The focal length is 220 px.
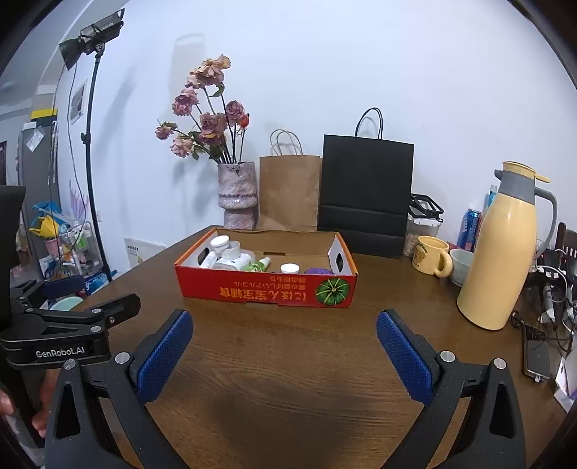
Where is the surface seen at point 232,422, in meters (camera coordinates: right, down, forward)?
(-0.058, 0.194, 0.179)

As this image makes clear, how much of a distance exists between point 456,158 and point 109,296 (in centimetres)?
102.4

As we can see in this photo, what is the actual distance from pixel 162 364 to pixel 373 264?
548mm

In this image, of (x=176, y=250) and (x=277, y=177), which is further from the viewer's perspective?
(x=277, y=177)

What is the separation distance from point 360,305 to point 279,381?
21.5 centimetres

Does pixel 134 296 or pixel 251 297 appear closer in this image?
pixel 134 296

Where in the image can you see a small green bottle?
(258, 266)

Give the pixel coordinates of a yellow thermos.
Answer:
(500, 253)

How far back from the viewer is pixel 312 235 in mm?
562

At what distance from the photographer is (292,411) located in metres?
0.197

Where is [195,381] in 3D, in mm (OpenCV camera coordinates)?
(-114, 174, 225)

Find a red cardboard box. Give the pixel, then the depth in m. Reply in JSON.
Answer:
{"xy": [267, 292], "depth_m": 0.373}

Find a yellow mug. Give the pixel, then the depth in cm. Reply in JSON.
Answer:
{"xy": [433, 256], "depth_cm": 46.7}

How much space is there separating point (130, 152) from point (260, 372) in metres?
1.207

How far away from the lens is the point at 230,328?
1.071 feet

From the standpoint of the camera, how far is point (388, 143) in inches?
19.37

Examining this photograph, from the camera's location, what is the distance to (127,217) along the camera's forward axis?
41.06 inches

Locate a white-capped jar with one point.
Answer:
(289, 268)

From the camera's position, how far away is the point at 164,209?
930mm

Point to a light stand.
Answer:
[88, 145]

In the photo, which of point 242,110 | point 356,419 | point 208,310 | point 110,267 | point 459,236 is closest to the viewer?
point 356,419

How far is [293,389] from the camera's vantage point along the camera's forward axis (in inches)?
8.95

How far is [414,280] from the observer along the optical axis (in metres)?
0.459
